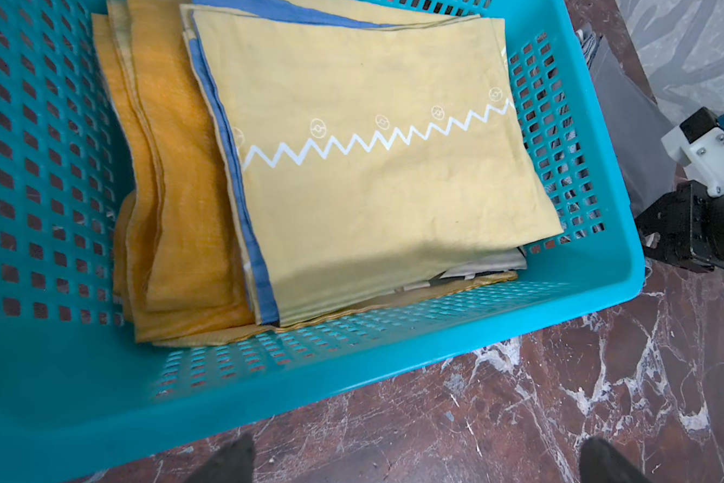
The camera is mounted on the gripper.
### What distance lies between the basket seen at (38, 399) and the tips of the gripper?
~12.1 centimetres

